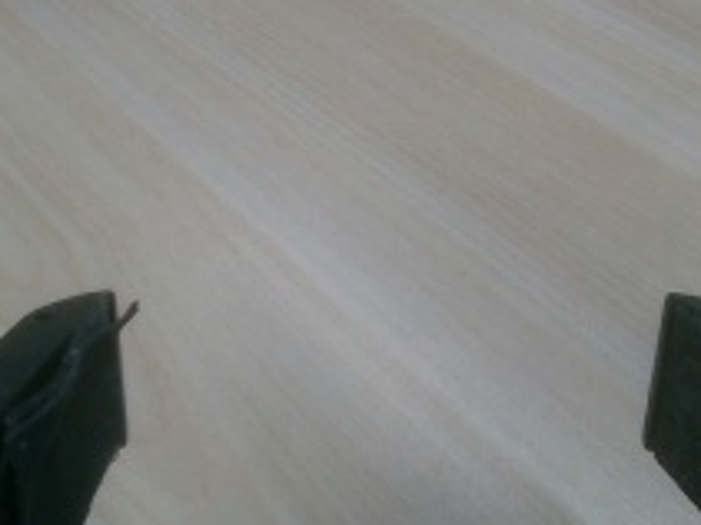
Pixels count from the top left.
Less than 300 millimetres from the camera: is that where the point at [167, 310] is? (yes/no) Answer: yes
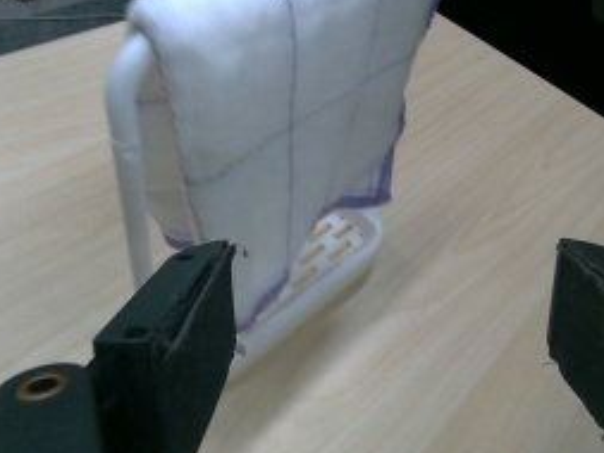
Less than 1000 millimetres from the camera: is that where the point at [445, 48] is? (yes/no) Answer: yes
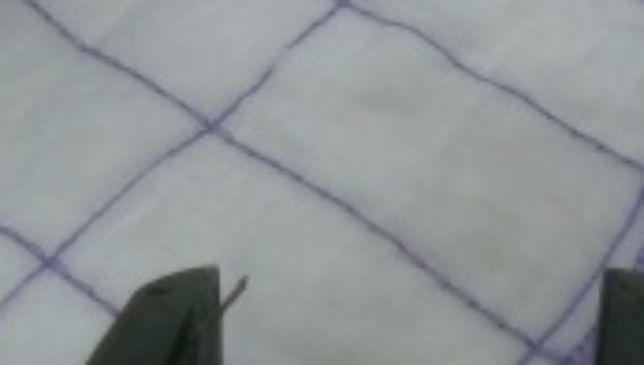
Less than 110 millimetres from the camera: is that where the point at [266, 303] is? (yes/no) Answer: no
